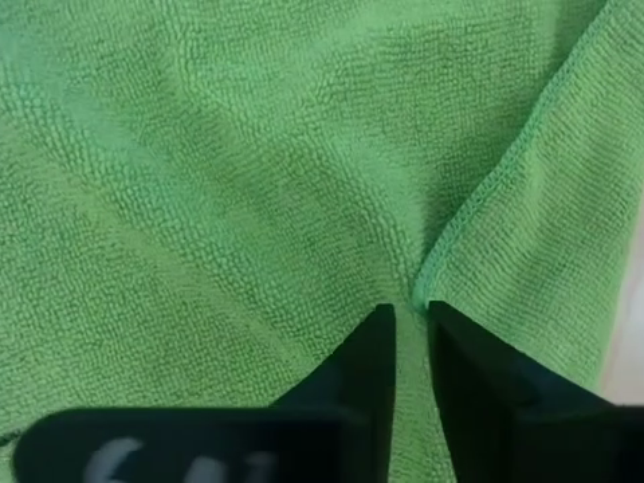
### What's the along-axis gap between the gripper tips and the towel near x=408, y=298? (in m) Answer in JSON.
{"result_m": 0.024}

